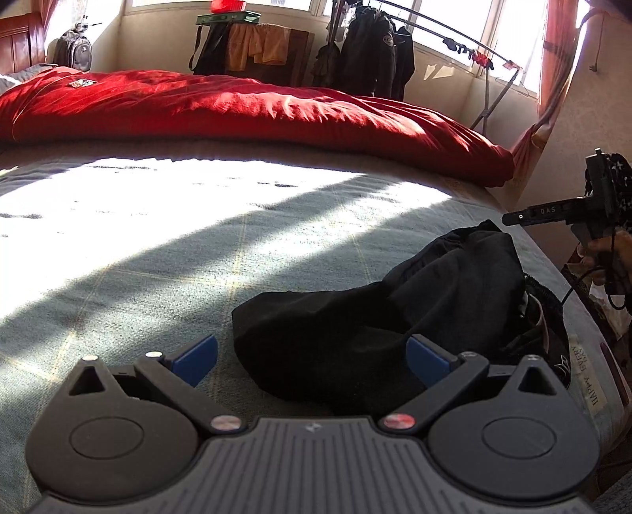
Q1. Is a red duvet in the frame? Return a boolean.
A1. True

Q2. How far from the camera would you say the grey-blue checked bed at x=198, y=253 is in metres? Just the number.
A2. 0.338

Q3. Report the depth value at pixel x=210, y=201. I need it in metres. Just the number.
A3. 0.431

